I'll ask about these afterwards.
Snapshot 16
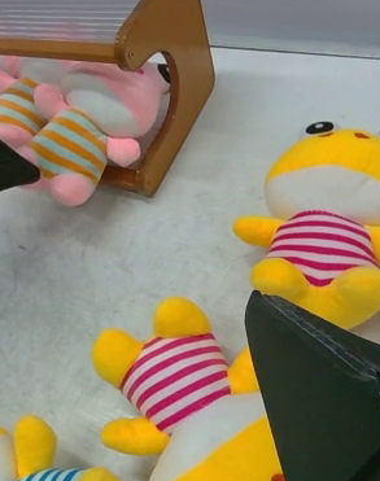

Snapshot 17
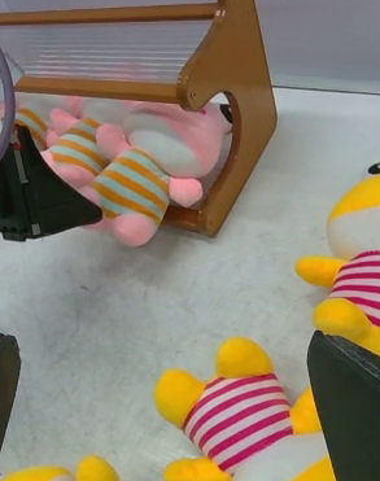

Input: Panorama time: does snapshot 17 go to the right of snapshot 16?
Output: no
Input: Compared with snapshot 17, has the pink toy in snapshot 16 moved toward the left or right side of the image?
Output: left
